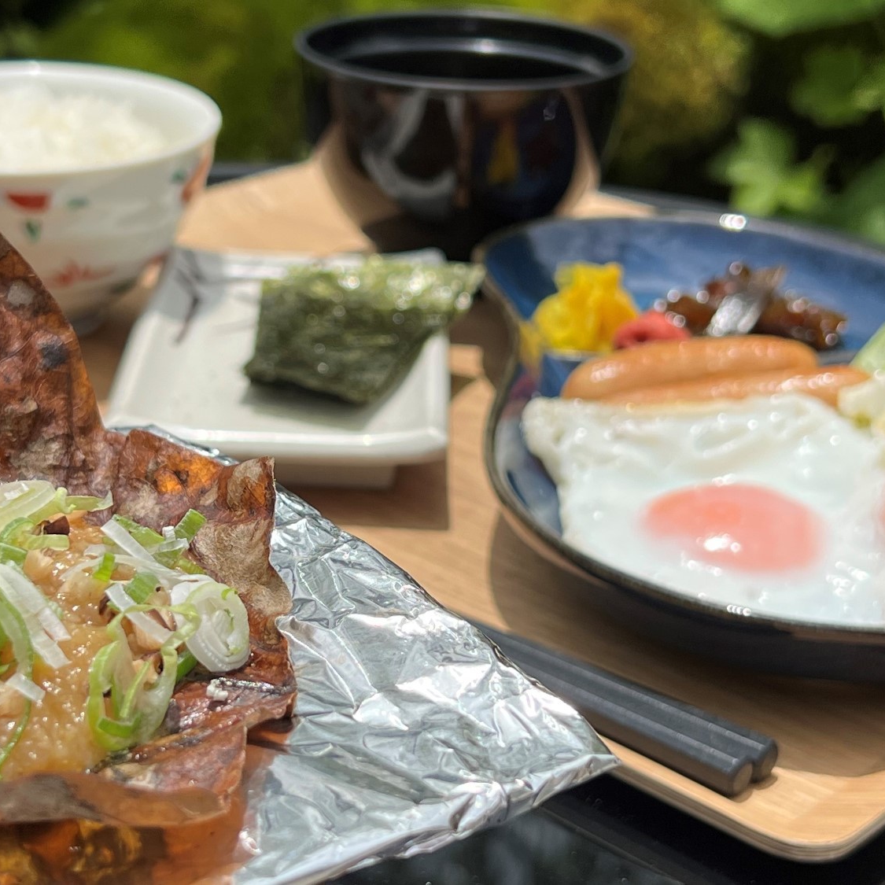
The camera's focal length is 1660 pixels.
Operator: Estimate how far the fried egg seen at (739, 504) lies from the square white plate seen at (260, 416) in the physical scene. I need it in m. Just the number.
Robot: 0.135
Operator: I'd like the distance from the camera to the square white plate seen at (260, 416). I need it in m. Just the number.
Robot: 0.473
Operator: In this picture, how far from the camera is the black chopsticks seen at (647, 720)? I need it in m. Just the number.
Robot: 0.358
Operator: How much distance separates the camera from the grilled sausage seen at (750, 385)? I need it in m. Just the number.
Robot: 0.479
